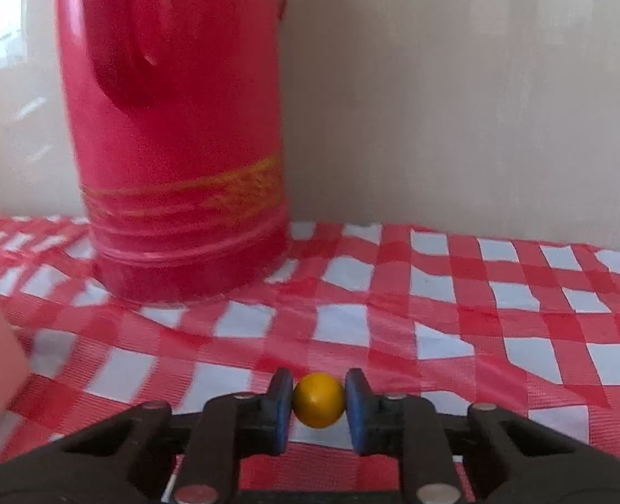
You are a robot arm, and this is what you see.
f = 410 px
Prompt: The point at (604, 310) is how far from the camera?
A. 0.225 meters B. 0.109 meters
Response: A.

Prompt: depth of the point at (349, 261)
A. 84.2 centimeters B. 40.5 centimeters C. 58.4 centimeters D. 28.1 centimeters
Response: D.

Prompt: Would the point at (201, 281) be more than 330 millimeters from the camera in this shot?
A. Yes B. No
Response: B.

